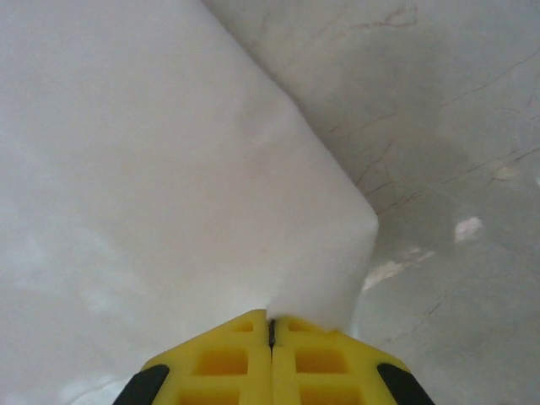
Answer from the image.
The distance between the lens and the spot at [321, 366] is 7.3 cm.
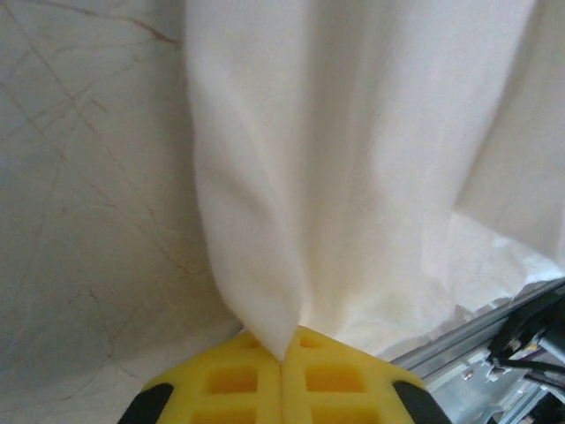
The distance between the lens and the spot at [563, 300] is 34.2 cm.
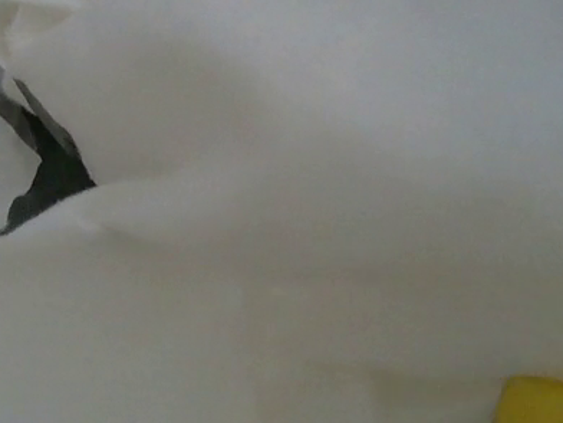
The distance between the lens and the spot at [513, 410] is 9.5 cm.
